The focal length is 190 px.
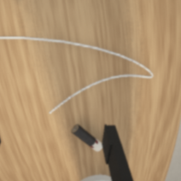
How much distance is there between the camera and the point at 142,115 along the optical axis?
0.34 meters

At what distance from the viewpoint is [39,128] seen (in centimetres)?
31.5

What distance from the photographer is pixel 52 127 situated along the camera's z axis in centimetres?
31.8

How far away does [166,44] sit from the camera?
0.926ft

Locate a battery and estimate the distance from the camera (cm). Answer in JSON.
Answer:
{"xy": [86, 137], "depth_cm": 31.6}

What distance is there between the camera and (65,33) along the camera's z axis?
0.25m
